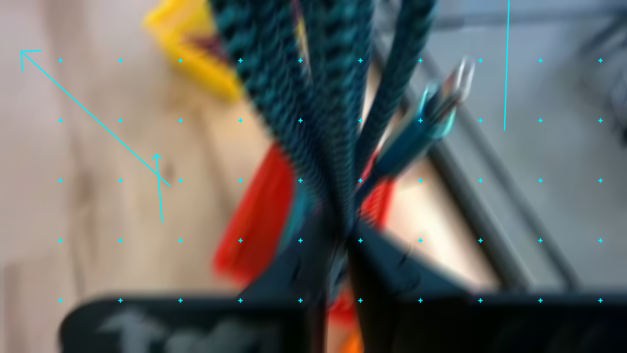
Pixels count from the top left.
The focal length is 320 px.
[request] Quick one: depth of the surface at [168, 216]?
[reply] 27.5 cm
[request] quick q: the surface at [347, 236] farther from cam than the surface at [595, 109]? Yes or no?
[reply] no
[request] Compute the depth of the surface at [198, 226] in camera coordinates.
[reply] 27.8 cm
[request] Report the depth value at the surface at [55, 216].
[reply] 25.3 cm
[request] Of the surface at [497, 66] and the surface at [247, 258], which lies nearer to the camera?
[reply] the surface at [247, 258]
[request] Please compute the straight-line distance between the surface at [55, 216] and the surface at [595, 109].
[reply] 265.1 cm
